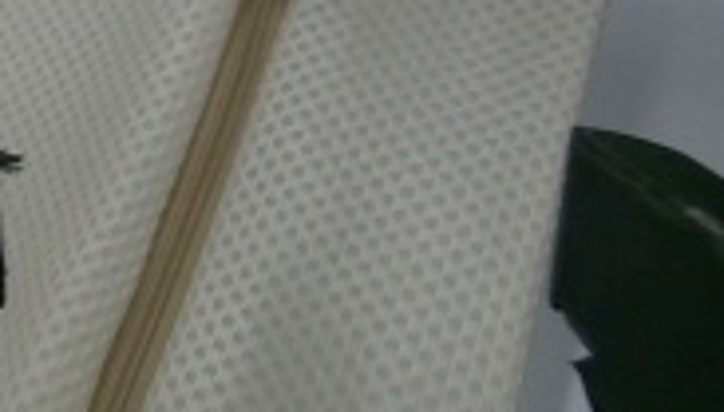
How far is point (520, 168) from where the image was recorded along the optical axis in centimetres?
17.2

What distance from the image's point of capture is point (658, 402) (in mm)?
88

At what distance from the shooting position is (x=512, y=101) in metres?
0.178

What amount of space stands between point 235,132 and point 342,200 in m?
0.026

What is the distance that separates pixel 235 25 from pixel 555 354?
112 mm

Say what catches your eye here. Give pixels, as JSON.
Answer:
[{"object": "zipper", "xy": [172, 259]}]

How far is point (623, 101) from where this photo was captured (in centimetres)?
27.9

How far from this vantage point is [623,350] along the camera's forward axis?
9.3 cm

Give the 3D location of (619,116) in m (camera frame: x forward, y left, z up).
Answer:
(0.275, -0.076, 0.028)

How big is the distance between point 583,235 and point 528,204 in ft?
0.238

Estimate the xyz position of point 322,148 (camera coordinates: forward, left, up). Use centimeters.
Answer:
(17.3, 0.8, 1.2)

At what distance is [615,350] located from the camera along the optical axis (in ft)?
0.307

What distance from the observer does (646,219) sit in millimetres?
89

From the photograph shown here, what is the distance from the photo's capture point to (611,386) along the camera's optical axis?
0.310ft
